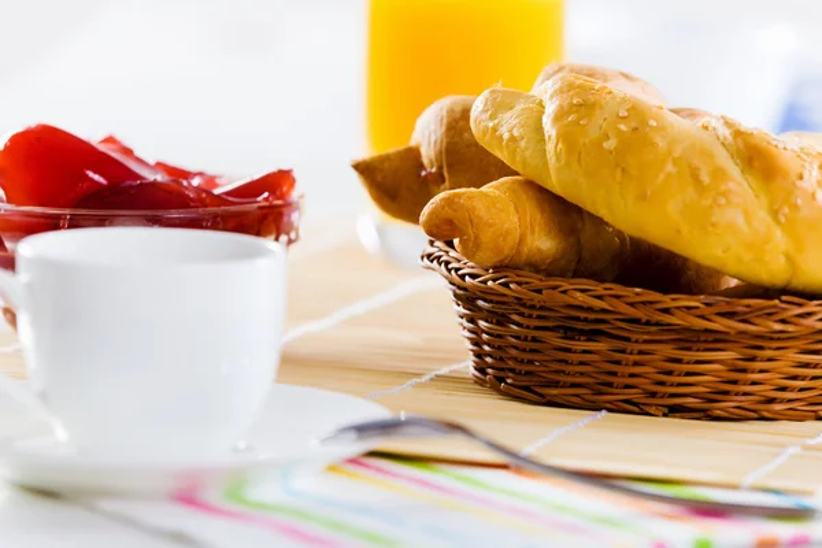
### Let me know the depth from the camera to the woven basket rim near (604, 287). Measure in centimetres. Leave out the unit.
64.5

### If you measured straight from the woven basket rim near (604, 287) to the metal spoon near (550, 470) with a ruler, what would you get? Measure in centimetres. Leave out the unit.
10.4

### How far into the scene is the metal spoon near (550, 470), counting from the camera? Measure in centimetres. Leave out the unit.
55.8

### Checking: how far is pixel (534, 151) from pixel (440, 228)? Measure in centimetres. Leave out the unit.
4.1

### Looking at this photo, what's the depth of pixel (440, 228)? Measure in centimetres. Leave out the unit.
65.4

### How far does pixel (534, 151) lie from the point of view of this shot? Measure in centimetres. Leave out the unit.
65.9

